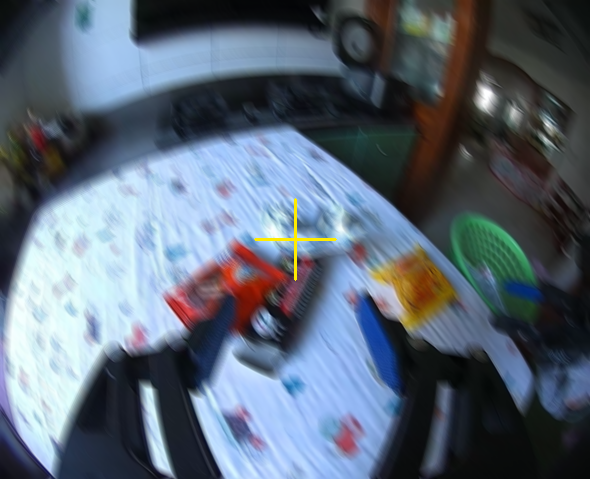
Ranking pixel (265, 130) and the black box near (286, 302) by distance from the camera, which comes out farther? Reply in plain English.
Comparing pixel (265, 130) with the black box near (286, 302), the object at greater depth is pixel (265, 130).

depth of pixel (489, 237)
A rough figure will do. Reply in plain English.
From the viewpoint of this photo, pixel (489, 237) is 41 centimetres away.

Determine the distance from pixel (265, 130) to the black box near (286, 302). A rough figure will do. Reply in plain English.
Straight-line distance, pixel (265, 130) to the black box near (286, 302): 55 centimetres.

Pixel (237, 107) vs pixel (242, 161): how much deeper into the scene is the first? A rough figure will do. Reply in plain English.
The distance from the camera to pixel (237, 107) minus the distance to pixel (242, 161) comes out to 34 centimetres.

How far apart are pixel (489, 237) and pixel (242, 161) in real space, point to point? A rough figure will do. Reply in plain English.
As the crow flies, pixel (489, 237) to pixel (242, 161) is 60 centimetres.

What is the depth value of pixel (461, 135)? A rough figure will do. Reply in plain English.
From the viewpoint of this photo, pixel (461, 135) is 91 centimetres away.

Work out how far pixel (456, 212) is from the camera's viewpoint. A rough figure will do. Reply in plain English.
The distance from the camera to pixel (456, 212) is 171 centimetres.

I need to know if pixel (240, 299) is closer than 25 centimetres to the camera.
yes

